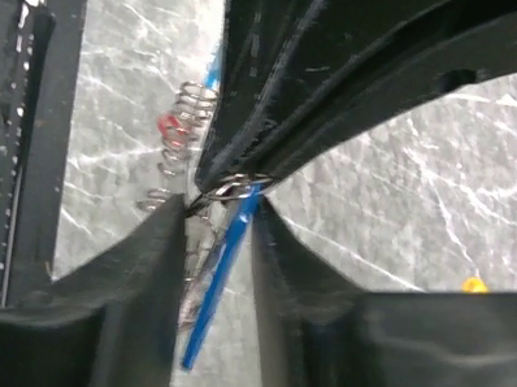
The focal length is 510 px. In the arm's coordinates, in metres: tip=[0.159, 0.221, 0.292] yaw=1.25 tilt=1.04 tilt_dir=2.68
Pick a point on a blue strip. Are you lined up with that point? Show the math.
Blue strip: pixel (235, 231)
Spot straight below the gripper: (217, 207)
Error right in the picture ≈ 0.004 m
Error up in the picture ≈ -0.007 m
Picture right, in the arm's axes = (cos(yaw), sin(yaw)) = (cos(1.25), sin(1.25)) = (0.315, 0.949)
Picture up, in the arm's axes = (-sin(yaw), cos(yaw)) = (-0.949, 0.315)
Move = error right · picture right + error up · picture up = 0.004 · (0.315, 0.949) + (-0.007) · (-0.949, 0.315) = (0.008, 0.002) m
Goal = tip + move = (0.159, 0.221) + (0.008, 0.002) = (0.167, 0.223) m
Distance to move = √(0.008² + 0.002²) = 0.008 m
Lined up (within 0.02 m)? 0.008 < 0.02, so yes
